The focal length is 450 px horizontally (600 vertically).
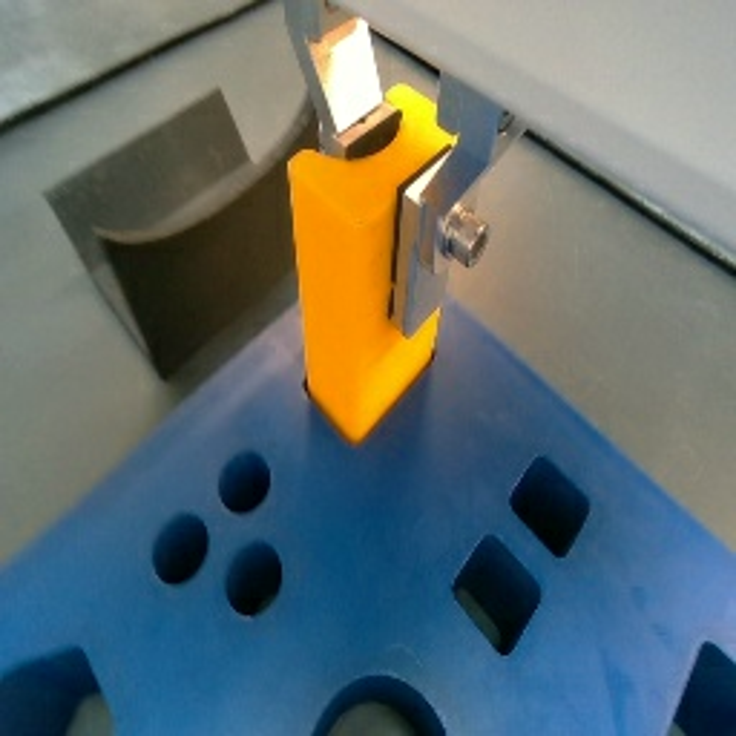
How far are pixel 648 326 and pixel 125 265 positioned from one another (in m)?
0.28

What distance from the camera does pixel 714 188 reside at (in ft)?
0.19

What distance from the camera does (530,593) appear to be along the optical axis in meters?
0.15

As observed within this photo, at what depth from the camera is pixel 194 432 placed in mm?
169

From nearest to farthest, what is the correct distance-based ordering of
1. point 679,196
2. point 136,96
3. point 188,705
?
point 679,196 → point 188,705 → point 136,96

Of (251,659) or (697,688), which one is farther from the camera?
(697,688)

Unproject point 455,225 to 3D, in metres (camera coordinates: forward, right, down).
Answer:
(0.112, 0.024, -0.027)

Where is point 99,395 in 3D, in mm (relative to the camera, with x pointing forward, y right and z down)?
(234, -136, 9)

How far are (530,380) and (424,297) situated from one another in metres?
0.07

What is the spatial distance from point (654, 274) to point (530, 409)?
0.17m

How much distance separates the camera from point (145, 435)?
224mm

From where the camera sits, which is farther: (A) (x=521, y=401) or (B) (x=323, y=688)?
(A) (x=521, y=401)

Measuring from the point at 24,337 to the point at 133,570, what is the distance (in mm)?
166

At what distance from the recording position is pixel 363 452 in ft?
0.55

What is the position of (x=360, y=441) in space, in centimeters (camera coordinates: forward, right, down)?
(16.9, 0.1, 2.0)

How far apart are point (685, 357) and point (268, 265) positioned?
0.24m

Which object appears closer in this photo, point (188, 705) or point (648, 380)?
point (188, 705)

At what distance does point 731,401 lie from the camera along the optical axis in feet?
0.80

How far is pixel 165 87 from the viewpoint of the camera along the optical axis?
369mm

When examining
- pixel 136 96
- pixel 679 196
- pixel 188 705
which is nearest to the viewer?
pixel 679 196

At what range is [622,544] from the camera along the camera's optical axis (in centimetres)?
15.3

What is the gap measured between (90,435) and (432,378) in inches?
6.68

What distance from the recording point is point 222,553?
0.488 feet
